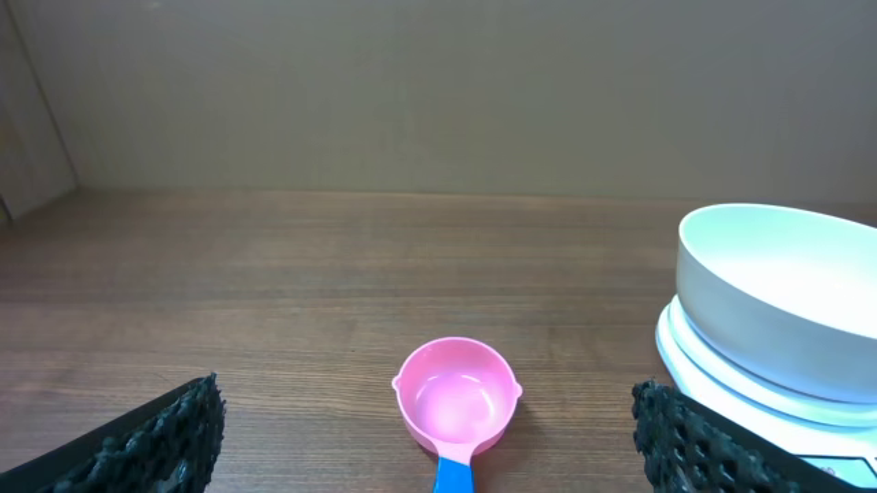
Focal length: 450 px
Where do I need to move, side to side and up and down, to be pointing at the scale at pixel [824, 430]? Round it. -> right by 23 cm and down by 14 cm
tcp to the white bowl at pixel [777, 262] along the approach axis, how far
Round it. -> 24 cm
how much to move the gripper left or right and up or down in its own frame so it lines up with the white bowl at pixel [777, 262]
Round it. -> right by 27 cm and down by 9 cm
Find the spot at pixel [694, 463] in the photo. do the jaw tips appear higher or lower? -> higher
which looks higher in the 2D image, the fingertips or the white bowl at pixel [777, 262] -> the white bowl at pixel [777, 262]
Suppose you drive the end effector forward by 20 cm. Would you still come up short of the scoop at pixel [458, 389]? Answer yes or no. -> no
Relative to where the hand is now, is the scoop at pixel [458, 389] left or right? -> right
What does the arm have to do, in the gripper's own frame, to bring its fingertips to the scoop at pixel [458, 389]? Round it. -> right by 1 cm, down by 15 cm and forward by 16 cm
